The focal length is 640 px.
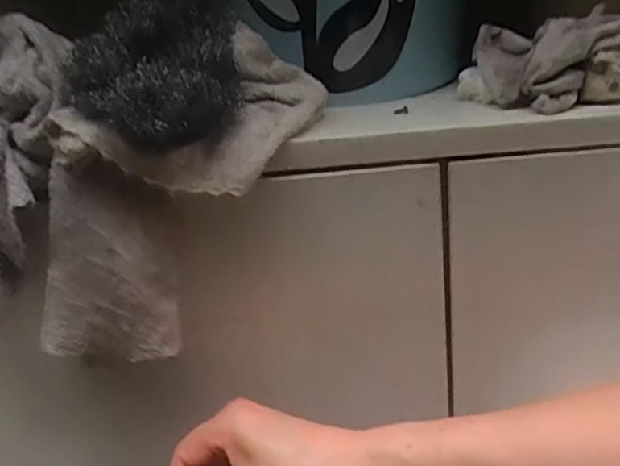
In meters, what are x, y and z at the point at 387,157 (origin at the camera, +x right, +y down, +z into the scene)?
(0.048, -0.046, 0.397)

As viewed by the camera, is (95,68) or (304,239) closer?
(95,68)

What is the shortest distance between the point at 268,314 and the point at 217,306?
37mm

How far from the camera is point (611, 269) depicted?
444 mm

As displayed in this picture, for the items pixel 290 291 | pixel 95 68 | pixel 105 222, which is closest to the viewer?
pixel 95 68

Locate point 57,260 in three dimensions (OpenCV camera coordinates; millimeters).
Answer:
(-159, 17, 405)

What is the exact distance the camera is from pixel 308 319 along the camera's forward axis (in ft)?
1.494

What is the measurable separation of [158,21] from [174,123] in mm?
67

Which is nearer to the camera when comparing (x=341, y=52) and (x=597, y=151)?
(x=597, y=151)

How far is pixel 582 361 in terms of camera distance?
48.5cm

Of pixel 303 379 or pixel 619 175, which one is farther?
pixel 303 379

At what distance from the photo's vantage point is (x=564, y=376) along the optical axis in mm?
492

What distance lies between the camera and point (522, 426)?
0.344 m

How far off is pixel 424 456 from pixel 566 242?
182 mm

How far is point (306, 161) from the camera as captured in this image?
39.9cm

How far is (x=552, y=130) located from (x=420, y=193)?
8.6cm

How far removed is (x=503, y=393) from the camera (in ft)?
1.654

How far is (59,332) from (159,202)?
10.9 cm

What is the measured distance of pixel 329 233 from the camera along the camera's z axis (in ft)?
1.390

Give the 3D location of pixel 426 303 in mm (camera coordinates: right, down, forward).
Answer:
(79, 48, 437)

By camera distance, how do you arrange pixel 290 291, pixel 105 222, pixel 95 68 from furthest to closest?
1. pixel 290 291
2. pixel 105 222
3. pixel 95 68

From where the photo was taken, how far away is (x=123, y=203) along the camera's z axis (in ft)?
1.324

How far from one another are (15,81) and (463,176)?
0.279 meters
